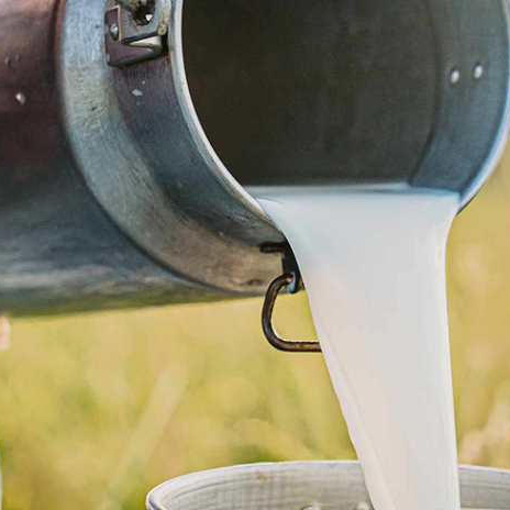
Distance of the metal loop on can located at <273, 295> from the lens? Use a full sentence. The z-distance from the camera to the metal loop on can located at <273, 295> is 73.8 cm.
